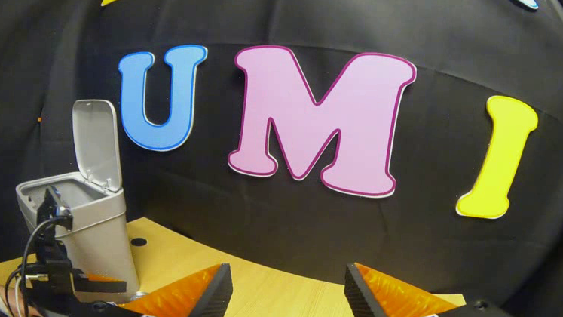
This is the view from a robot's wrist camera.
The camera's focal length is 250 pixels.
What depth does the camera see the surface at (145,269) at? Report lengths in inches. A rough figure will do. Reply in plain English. 21in, roughly.
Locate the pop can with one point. I can't see the pop can here.
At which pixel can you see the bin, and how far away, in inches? (89,228), 13in
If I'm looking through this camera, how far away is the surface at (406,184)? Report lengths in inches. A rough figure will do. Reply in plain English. The depth is 17in.
